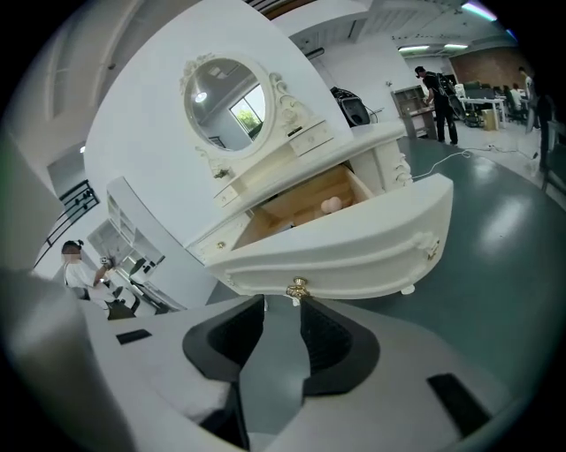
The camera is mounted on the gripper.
What's the distance from my viewpoint to the brass knob at [296, 289]? Give it in cm. 15.6 cm.
Now determine: the point at [341, 126] or the point at [181, 183], which is farther from the camera? The point at [181, 183].
Roughly how far is the brass knob at [296, 289] from the point at [212, 207] in the actual scene? Give it in cm. 98.1 cm.
